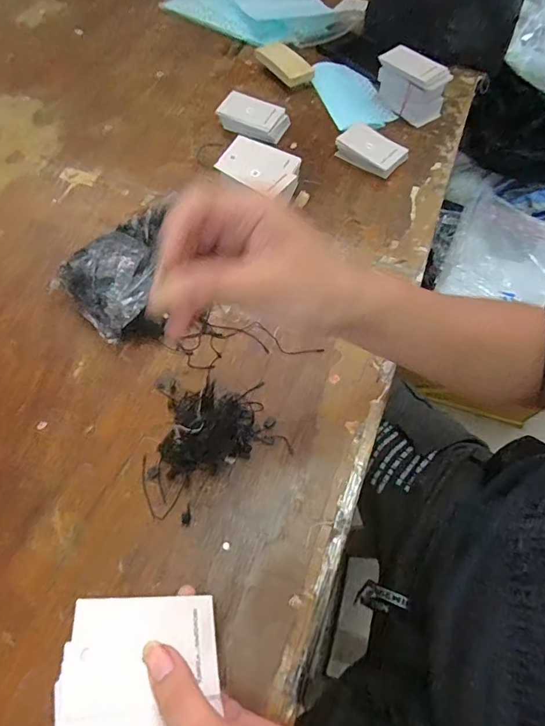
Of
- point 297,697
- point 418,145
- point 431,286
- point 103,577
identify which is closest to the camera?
point 297,697

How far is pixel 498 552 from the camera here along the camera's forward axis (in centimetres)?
33.7

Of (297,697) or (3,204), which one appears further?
(3,204)

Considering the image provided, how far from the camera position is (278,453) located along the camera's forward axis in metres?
0.40

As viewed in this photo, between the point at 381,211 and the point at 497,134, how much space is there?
0.84 metres

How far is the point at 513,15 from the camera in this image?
2.216ft

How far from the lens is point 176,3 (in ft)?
2.46

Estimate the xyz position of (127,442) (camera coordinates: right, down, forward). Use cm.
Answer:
(-12.4, 6.7, 40.7)

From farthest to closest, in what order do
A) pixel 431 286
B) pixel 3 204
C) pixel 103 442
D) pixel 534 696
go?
pixel 431 286 > pixel 3 204 > pixel 103 442 > pixel 534 696

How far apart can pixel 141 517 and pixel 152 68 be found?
0.66 metres

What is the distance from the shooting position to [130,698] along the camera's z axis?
0.821 ft

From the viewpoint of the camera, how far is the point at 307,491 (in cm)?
38.6

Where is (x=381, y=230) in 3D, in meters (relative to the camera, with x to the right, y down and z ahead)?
(0.130, -0.159, 0.520)

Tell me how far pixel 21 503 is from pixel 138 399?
0.12 m

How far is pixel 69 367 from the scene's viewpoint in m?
0.44

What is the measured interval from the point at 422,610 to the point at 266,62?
733 mm

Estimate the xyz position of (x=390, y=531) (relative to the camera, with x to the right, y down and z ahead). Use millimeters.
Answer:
(149, 207, 582)

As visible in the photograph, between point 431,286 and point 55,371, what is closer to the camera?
point 55,371

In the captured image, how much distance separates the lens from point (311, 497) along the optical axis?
1.258 feet

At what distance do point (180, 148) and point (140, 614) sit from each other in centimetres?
52.3

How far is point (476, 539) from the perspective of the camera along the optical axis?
0.38 metres

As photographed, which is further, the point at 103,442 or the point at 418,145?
the point at 418,145

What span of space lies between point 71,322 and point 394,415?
40.2cm
